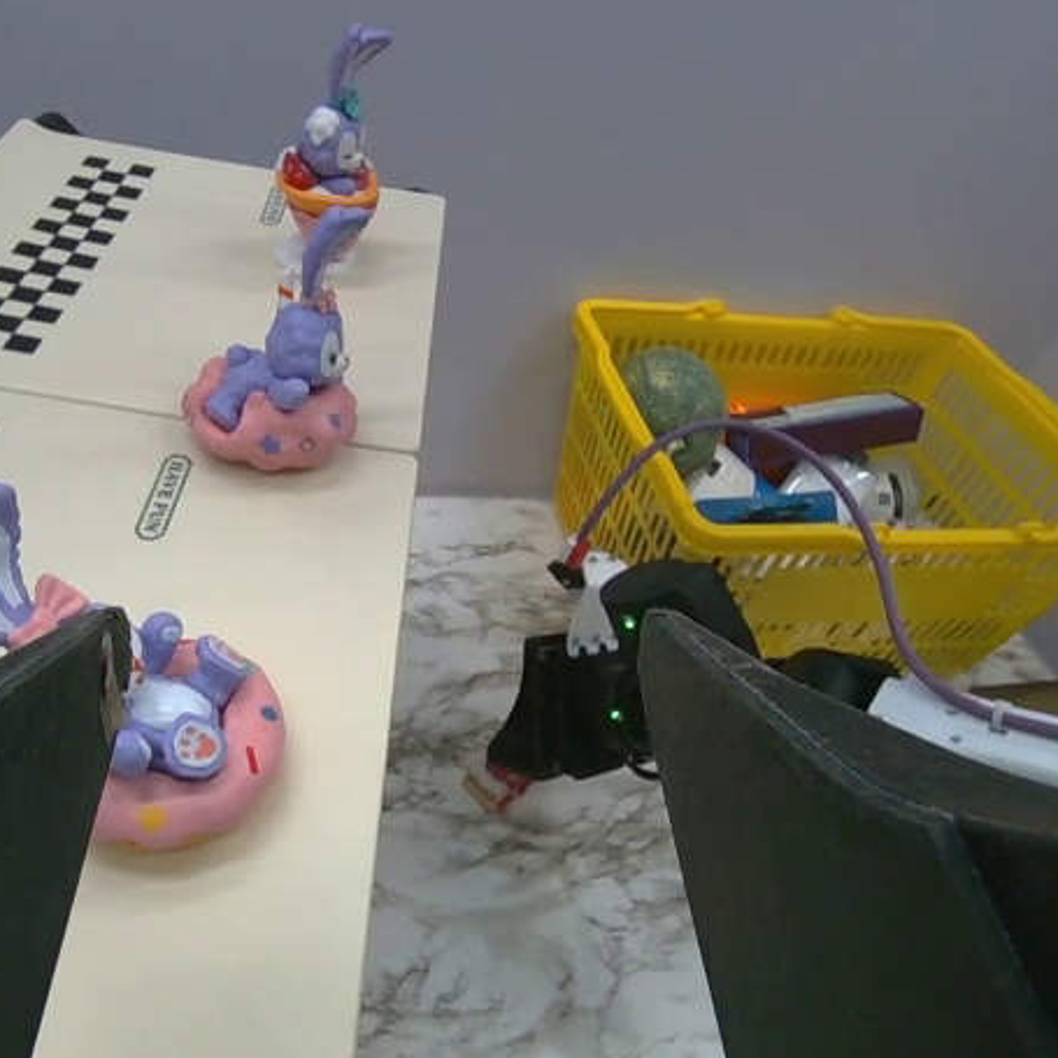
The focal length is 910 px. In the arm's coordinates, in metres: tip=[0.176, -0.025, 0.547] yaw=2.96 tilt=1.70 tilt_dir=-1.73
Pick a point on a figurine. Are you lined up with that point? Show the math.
Figurine: pixel (324, 175)
Where the gripper would land if lowered vertically: (320, 923)
Error right in the image ≈ -0.028 m
Error up in the image ≈ 0.311 m
Image right, in the arm's axes = (cos(yaw), sin(yaw)) = (cos(2.96), sin(2.96)) = (-0.984, 0.181)
Image up, in the arm's axes = (-sin(yaw), cos(yaw)) = (-0.181, -0.984)
Move = error right · image right + error up · image up = -0.028 · (-0.984, 0.181) + 0.311 · (-0.181, -0.984) = (-0.029, -0.311) m
Target = tip + move = (0.176, -0.025) + (-0.029, -0.311) = (0.147, -0.336) m
Length of the move = √((-0.029)² + (-0.311)²) = 0.312 m
Lined up (within 0.02 m)? 0.312 ≥ 0.02, so no
